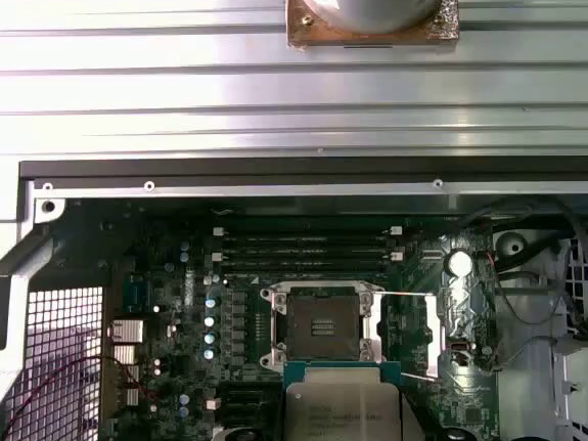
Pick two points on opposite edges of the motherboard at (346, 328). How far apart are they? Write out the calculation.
Actual size ≈ 30.1 cm
Opposite edges: (112, 329), (495, 328)
Size in pixels = √((495 − 112)² + (329 − 328)²) = 383 px
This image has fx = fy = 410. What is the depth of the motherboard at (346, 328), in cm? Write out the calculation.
Depth = focal length × actual size ÷ size in pixels = 410 × 30.1 ÷ 383 = 32.2 cm
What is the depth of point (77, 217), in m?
0.22
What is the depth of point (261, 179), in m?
0.19
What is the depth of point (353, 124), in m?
0.37
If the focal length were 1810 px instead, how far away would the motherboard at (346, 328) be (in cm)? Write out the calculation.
Depth = focal length × actual size ÷ size in pixels = 1810 × 30.1 ÷ 383 = 142.2 cm
